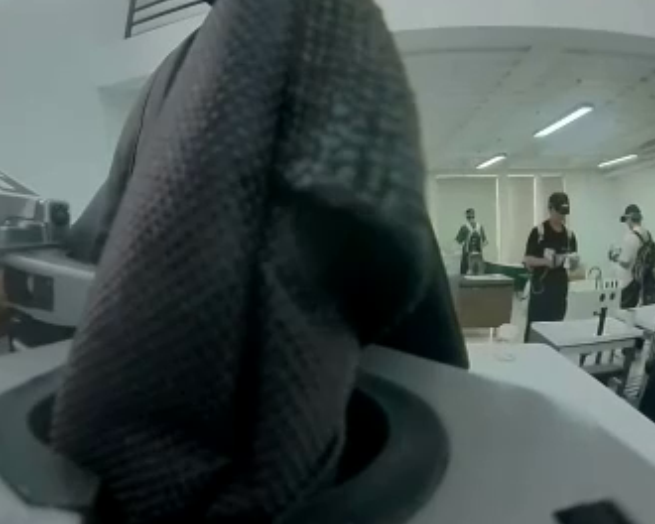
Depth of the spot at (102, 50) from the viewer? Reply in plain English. The z-distance from the camera to the spot at (102, 50) is 1.79 m.
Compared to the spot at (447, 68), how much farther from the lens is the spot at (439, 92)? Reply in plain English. The distance from the camera to the spot at (439, 92) exceeds that to the spot at (447, 68) by 0.55 m.
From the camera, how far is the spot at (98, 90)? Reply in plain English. The camera is separated from the spot at (98, 90) by 1.87 m.
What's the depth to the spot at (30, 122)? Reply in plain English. The z-distance from the camera to the spot at (30, 122) is 1.33 m.
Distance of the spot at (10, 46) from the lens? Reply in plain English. From where the picture was taken, the spot at (10, 46) is about 0.96 m away.
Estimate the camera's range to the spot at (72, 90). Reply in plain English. From where the picture was taken, the spot at (72, 90) is about 1.61 m away.
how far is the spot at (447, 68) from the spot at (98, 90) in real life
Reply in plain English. The distance separating the spot at (98, 90) and the spot at (447, 68) is roughly 3.37 m.
